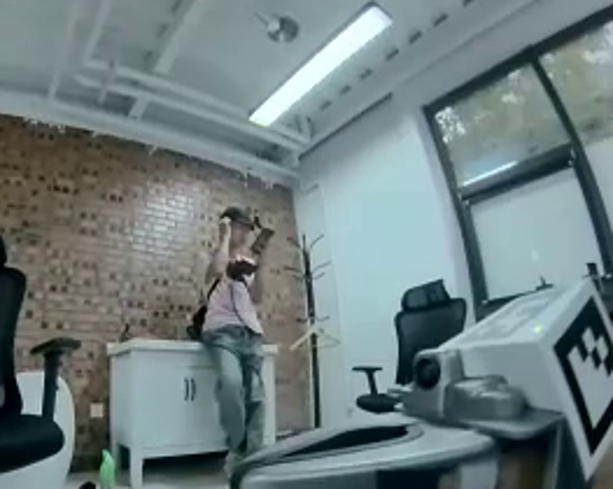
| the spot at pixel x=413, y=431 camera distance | 15.5 centimetres |
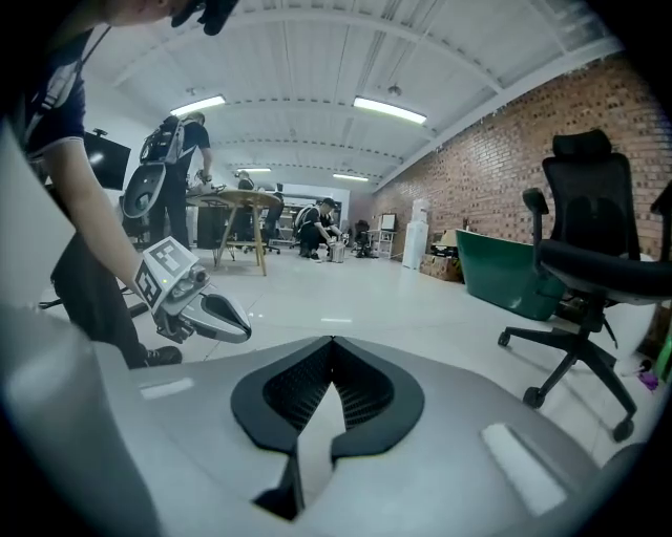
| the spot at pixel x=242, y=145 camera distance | 348.1 centimetres |
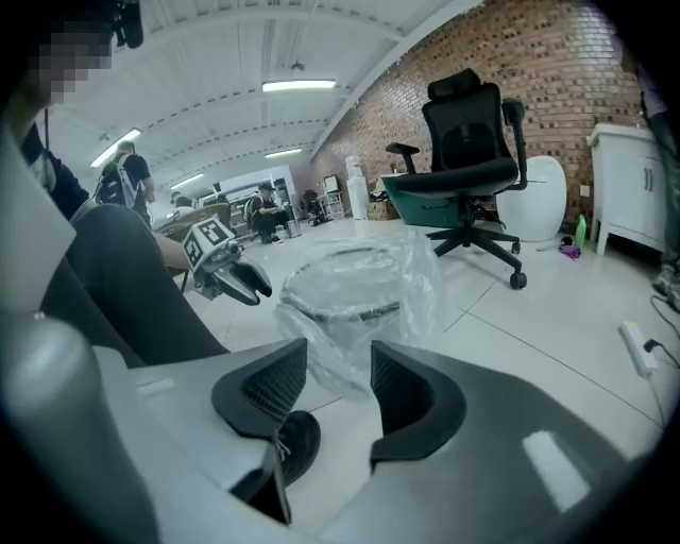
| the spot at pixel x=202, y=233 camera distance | 24.0 centimetres |
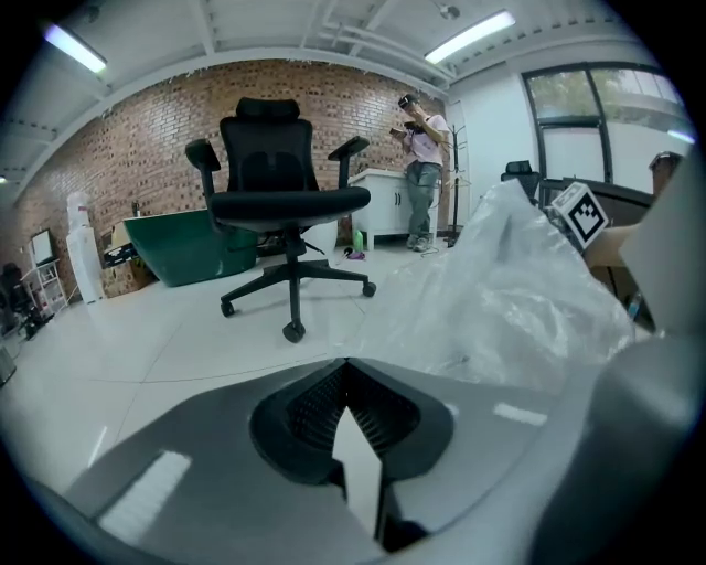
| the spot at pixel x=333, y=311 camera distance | 66.6 centimetres |
